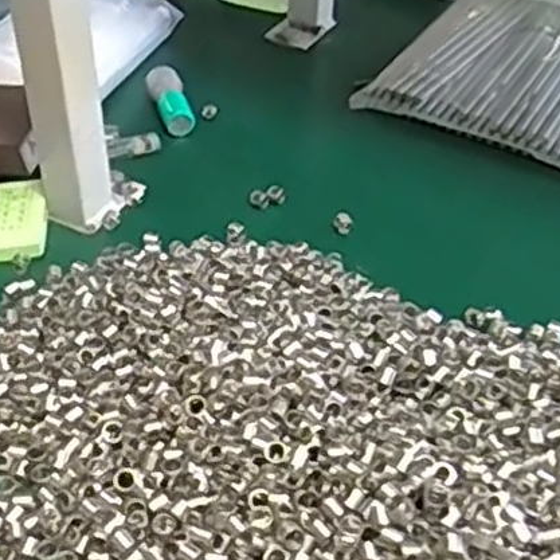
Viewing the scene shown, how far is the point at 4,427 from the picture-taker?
0.42 meters

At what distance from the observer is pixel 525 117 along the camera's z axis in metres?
0.67

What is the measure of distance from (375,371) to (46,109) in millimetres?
242

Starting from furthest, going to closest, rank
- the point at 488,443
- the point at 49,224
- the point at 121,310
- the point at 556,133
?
the point at 556,133 > the point at 49,224 > the point at 121,310 > the point at 488,443

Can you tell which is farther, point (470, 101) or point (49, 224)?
point (470, 101)

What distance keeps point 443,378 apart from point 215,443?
12.2 centimetres

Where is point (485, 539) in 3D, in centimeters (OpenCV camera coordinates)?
(8.1, 10.2, 35.0)

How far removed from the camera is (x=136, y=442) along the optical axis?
41.8cm

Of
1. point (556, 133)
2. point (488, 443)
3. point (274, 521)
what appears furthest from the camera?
point (556, 133)

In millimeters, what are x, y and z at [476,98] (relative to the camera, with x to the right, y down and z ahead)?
(147, -136, 680)

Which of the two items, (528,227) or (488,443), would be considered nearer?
(488,443)

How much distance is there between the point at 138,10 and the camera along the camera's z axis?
2.427 feet

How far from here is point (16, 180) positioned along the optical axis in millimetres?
583

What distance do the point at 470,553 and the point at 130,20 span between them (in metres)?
0.52

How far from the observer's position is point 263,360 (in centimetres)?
44.4

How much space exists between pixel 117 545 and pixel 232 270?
187mm

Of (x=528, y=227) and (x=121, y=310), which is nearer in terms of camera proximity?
(x=121, y=310)

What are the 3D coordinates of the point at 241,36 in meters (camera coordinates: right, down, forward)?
(-0.034, -0.215, 0.807)

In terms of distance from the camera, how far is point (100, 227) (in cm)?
56.7

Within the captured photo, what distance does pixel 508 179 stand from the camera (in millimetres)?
630

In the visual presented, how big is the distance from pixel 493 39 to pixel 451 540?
507 mm

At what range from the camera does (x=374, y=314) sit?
0.49m

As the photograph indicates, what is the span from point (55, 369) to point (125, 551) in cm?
11.5
